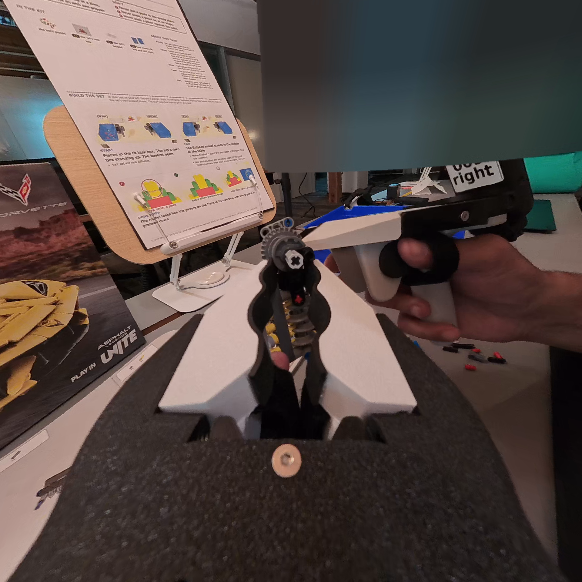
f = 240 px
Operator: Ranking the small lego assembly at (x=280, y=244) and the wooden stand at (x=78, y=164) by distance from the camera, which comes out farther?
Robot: The more distant is the wooden stand.
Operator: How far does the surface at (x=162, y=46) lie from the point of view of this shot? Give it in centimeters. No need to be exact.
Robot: Estimated at 44 centimeters.
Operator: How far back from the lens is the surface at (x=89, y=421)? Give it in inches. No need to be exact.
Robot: Estimated at 11 inches.
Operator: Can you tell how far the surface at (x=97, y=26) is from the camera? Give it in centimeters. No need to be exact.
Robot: The camera is 38 centimeters from the surface at (x=97, y=26).
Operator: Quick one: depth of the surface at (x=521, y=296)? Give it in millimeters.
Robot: About 177 millimeters from the camera.
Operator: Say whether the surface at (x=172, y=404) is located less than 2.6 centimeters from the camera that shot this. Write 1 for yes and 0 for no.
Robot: 0
